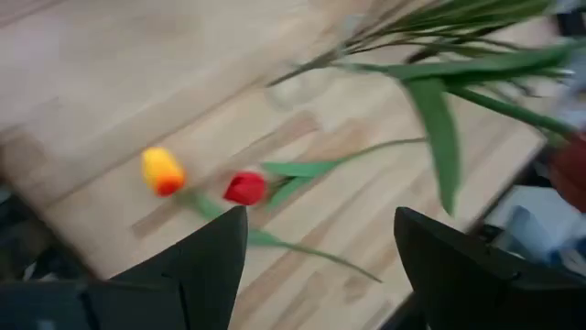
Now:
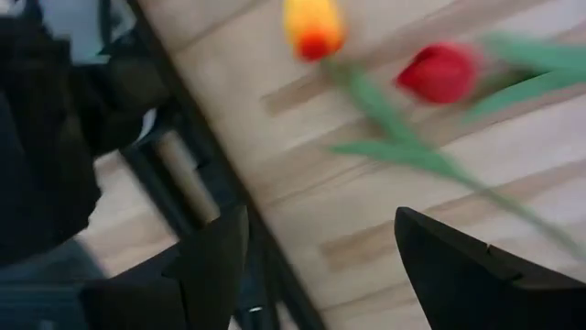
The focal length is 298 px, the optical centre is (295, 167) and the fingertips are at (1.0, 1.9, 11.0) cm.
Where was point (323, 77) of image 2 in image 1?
[176, 203]
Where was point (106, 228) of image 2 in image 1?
out of view
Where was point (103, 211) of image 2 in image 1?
out of view
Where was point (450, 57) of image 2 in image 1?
[250, 177]
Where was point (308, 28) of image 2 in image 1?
[163, 175]
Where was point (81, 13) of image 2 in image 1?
out of view
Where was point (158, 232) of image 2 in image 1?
out of view
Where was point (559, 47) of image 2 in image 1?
[298, 163]
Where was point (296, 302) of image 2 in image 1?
out of view
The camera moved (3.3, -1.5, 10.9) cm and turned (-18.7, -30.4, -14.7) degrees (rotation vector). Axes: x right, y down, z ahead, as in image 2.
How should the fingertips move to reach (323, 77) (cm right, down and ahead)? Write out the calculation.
In image 1: (176, 203)
Lens distortion: small, but the point shifts too little to triangulate reliably
Estimated depth: about 20.3 cm
Right of the camera = (x - centre x) * depth / focal length = (323 - 295) * 20.3 / 298 = 1.9 cm
Down from the camera = (y - centre y) * depth / focal length = (77 - 167) * 20.3 / 298 = -6.1 cm
From the fingertips = (right, down, depth) - fingertips = (1.9, -6.1, 20.3) - (1.0, 1.9, 11.0) = (0.9, -8.0, 9.3) cm
Would the fingertips close on that exact spot? no
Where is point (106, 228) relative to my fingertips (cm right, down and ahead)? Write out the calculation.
In image 1: out of view, so can't triangulate
Estimated depth: about 26.9 cm
Right of the camera: about -17.3 cm
Down from the camera: about 5.6 cm
From the fingertips = (right, down, depth) - fingertips = (-17.3, 5.6, 26.9) - (1.0, 1.9, 11.0) = (-18.3, 3.7, 15.9) cm
Would the fingertips close on that exact spot? no
